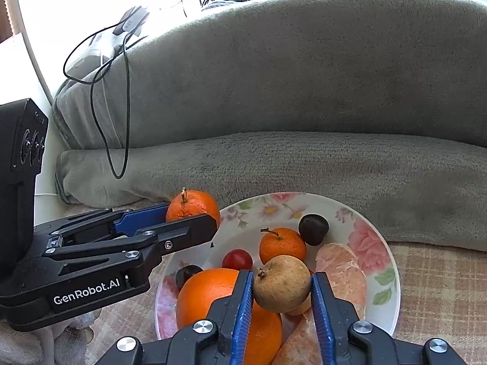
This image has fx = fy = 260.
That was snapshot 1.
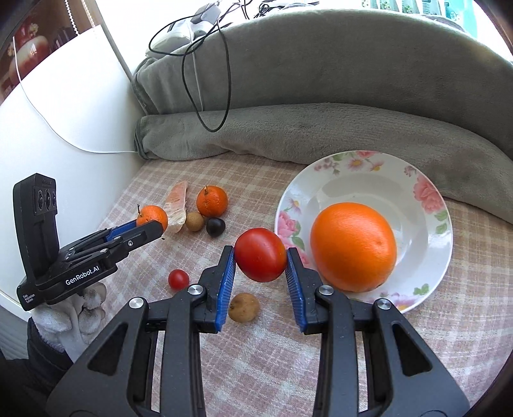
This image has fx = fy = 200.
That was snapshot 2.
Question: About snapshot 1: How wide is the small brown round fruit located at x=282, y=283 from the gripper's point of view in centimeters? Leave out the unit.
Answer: 2.6

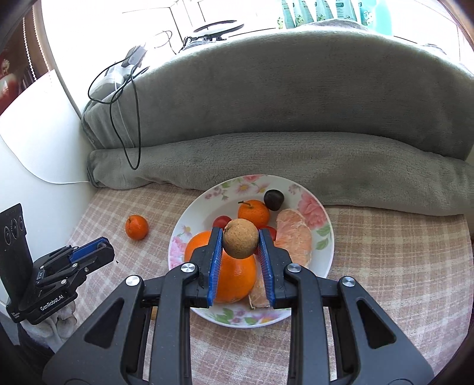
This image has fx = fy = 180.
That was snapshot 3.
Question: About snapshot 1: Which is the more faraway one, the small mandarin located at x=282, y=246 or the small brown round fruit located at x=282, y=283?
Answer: small mandarin

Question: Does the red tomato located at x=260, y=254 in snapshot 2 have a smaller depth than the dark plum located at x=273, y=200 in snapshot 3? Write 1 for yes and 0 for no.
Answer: 1

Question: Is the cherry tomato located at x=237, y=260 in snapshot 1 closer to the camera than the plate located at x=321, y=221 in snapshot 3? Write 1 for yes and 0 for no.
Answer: 0

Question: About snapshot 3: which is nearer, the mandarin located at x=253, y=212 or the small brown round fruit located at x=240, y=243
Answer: small brown round fruit

